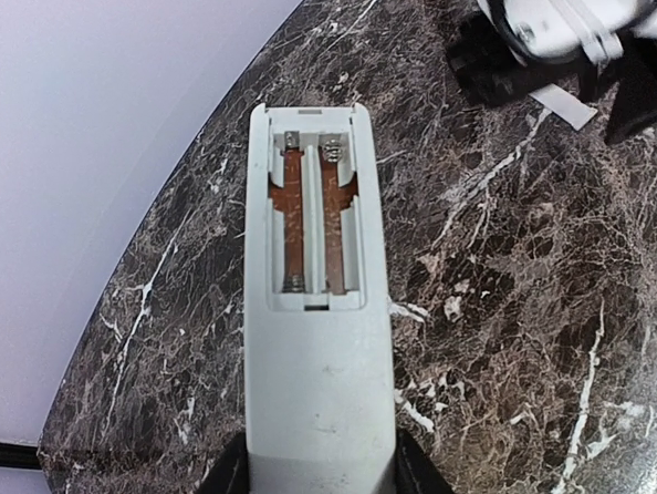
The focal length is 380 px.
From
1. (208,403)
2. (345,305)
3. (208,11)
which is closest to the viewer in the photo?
(345,305)

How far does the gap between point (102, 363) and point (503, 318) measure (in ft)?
1.390

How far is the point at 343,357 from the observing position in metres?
0.085

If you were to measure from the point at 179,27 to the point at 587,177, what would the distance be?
1.537 ft

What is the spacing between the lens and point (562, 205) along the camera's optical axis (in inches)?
8.74

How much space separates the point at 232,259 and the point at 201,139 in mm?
193

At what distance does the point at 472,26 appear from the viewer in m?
0.114

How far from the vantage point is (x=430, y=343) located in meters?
0.232

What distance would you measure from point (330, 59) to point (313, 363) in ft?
1.258

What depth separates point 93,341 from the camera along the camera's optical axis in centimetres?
40.6

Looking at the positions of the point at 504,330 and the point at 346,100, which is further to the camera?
the point at 346,100

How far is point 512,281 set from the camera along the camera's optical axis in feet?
0.727

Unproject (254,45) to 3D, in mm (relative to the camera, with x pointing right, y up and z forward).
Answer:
(-104, 289, 487)

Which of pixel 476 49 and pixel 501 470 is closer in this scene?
pixel 476 49

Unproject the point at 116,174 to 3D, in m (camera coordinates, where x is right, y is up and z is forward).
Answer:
(-0.265, 0.091, 0.419)

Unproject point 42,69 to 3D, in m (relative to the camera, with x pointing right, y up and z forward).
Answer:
(-0.311, 0.196, 0.300)

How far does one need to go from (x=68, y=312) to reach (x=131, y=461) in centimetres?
23.3

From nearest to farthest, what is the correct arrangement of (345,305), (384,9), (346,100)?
1. (345,305)
2. (346,100)
3. (384,9)

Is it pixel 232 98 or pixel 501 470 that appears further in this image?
pixel 232 98

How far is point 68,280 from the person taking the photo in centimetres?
41.4

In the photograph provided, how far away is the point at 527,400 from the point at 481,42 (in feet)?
0.624

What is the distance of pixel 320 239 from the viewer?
0.315 ft

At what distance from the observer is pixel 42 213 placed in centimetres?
36.2
